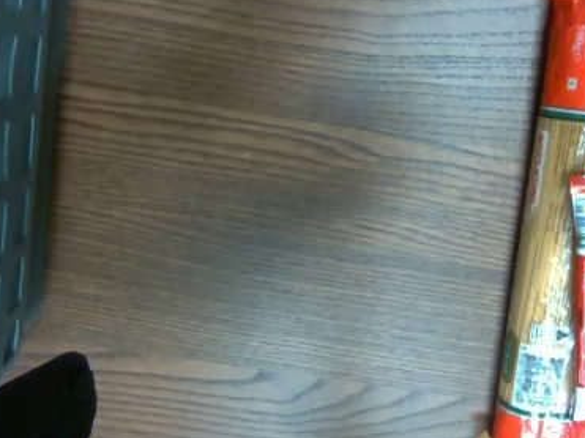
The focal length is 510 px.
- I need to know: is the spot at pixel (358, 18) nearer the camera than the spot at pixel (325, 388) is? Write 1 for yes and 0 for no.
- 1
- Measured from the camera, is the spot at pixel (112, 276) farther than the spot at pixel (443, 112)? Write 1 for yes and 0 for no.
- 1
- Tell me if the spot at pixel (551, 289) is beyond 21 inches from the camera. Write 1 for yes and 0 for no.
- 0
